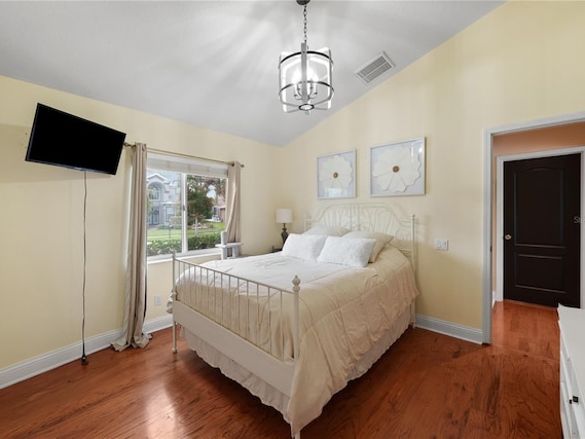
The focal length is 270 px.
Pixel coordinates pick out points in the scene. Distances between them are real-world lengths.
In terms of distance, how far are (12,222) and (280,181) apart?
3301 mm

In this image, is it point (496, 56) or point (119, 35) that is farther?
point (496, 56)

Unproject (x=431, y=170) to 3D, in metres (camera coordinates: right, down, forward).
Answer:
(1.55, -0.55, 3.13)

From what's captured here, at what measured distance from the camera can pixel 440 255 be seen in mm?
3097

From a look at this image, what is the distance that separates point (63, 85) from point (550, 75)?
14.1 ft

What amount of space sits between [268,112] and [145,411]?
11.0 ft

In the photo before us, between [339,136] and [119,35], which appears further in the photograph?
[339,136]

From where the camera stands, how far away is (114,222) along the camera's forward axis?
9.07 ft

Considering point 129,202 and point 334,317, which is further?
point 129,202

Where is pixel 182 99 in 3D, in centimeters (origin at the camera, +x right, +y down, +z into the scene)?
(-121, -131, 293)

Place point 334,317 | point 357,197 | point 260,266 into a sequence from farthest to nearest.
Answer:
point 357,197
point 260,266
point 334,317

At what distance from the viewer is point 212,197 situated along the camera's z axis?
382 centimetres

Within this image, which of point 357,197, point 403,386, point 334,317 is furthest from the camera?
point 357,197

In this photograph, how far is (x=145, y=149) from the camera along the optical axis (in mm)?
2865

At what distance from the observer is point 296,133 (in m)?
4.24

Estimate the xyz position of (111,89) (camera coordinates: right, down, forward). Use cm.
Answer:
(-174, -124, 254)

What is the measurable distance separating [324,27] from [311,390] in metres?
2.89

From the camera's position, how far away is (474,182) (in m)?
2.86

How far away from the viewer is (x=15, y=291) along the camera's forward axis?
216 centimetres

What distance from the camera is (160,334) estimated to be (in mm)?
3024

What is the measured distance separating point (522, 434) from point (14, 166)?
4.07 metres

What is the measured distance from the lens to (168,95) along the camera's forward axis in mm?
2819

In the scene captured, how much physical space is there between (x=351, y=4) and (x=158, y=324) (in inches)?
147
